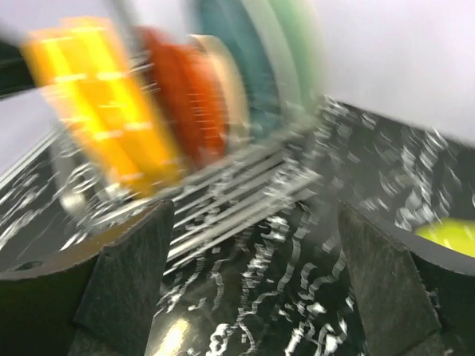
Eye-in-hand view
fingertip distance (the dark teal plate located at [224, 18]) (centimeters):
25
